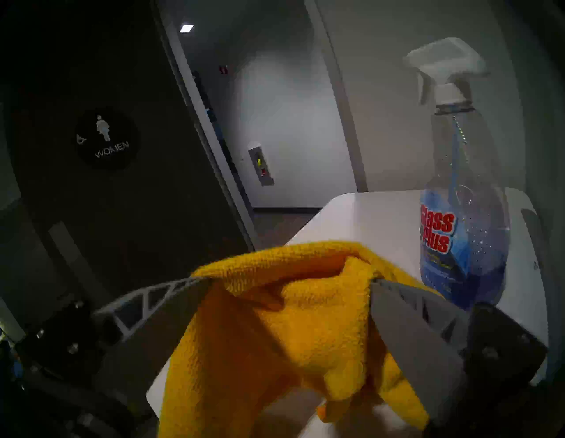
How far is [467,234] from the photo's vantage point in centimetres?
16.3

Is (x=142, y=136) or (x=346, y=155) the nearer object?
(x=142, y=136)

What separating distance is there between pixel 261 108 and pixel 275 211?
1713 mm

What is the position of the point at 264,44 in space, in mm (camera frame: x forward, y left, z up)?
(2295, 211, 2083)

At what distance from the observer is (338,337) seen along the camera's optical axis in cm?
10.4

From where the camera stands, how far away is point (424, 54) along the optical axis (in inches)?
6.03

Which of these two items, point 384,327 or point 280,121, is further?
point 280,121

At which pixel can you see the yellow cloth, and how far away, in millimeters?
[305,330], 113 millimeters

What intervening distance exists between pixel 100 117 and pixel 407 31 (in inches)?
46.62

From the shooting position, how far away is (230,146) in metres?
3.695

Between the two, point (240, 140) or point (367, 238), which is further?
point (240, 140)

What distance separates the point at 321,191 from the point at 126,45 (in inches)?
98.46

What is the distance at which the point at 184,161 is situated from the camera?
113.5cm

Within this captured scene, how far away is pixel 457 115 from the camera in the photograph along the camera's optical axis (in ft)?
0.487

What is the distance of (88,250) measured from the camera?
31.87 inches

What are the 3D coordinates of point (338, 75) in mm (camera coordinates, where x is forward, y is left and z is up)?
(573, -163, 414)

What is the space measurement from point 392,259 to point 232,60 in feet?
11.108

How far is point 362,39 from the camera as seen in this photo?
0.472 meters
